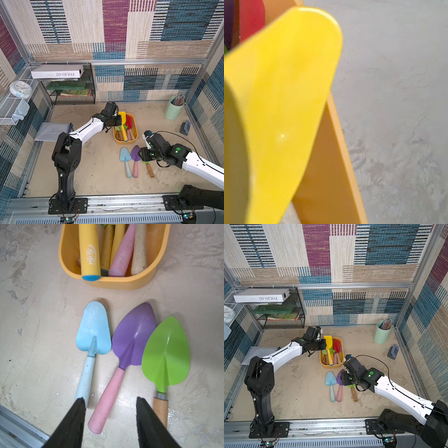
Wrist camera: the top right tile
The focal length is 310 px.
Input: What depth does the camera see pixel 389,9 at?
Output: 36.9 centimeters
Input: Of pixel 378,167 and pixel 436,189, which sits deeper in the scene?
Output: pixel 436,189
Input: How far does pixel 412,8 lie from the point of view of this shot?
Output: 39.7 centimeters
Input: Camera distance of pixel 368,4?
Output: 34.9 centimeters
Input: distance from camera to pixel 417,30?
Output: 39.7 centimeters
